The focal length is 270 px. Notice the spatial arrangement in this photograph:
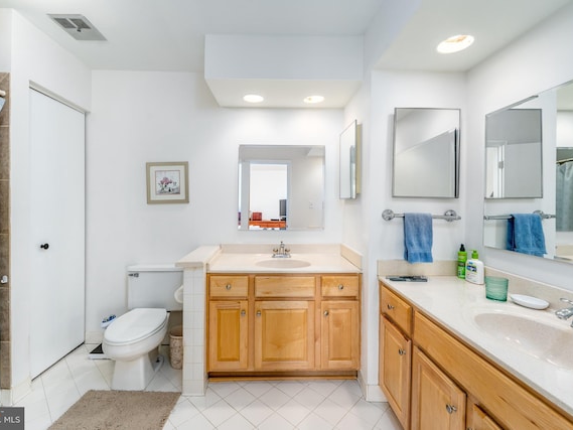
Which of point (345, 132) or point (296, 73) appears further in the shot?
point (345, 132)

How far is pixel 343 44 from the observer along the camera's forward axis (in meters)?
1.93

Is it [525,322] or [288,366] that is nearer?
[525,322]

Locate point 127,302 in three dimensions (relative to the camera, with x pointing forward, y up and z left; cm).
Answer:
(237, -80, 146)

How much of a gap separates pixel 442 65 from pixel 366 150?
2.24ft

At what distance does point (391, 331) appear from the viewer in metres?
1.63

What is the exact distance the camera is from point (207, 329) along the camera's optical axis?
1.88 meters

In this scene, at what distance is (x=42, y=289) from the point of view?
1925 millimetres

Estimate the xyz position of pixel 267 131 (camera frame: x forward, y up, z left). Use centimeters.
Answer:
(247, 78, 18)

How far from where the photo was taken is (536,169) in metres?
1.37

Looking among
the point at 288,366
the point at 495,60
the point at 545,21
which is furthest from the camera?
the point at 288,366

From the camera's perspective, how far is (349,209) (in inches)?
90.7

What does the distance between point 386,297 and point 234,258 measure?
1.23 m

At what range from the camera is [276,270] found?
191 centimetres

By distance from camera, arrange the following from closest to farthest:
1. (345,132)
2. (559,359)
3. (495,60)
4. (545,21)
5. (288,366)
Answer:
(559,359)
(545,21)
(495,60)
(288,366)
(345,132)

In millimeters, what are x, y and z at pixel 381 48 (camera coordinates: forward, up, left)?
(1626, 1003, -567)

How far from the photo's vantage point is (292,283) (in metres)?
1.91

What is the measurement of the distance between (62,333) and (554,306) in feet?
10.6

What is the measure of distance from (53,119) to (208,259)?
1.66 m

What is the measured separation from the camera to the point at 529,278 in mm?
1395

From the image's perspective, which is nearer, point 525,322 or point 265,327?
point 525,322

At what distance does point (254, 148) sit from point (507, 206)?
1885 mm

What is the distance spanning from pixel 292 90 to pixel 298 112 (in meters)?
0.42
